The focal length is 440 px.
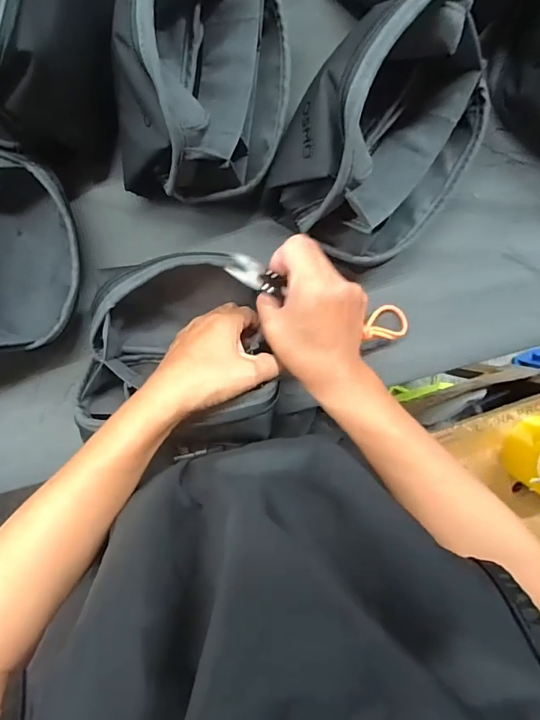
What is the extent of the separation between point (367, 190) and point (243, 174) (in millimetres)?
100

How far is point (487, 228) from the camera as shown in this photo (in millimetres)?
435

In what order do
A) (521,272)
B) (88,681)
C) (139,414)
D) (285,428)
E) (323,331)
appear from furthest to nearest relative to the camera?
(521,272) → (285,428) → (323,331) → (139,414) → (88,681)

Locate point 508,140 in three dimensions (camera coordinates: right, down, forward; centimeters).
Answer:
(19.9, -19.2, 42.2)

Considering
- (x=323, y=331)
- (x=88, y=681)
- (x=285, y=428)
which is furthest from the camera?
(x=285, y=428)

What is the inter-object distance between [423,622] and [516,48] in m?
0.436

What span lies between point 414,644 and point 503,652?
0.031 meters

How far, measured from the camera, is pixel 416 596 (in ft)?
0.677

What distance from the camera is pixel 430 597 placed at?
0.676ft

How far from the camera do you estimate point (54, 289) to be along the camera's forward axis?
1.205 feet

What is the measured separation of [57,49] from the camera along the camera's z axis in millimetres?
260

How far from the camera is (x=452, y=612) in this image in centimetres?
20.0

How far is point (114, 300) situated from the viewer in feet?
1.069

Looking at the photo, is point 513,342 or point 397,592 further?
point 513,342

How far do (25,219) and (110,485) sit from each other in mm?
257

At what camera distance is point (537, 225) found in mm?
440

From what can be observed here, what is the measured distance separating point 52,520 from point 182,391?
11.3 cm

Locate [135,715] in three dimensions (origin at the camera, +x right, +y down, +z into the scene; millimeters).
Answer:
(-48, 123, 149)

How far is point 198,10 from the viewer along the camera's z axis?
1.039 feet

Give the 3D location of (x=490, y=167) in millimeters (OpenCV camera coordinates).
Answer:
(187, -171, 428)

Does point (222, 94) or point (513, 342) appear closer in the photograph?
point (222, 94)

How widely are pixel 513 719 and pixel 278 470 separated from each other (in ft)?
0.539

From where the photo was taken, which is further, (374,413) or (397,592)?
(374,413)
